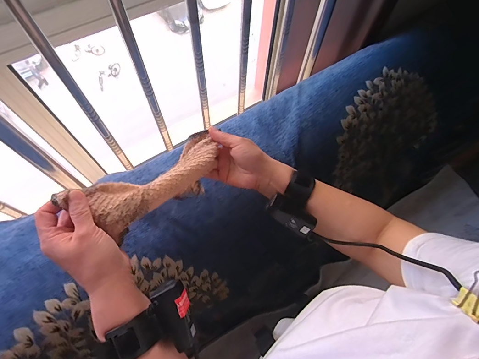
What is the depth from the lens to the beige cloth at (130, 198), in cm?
36.0
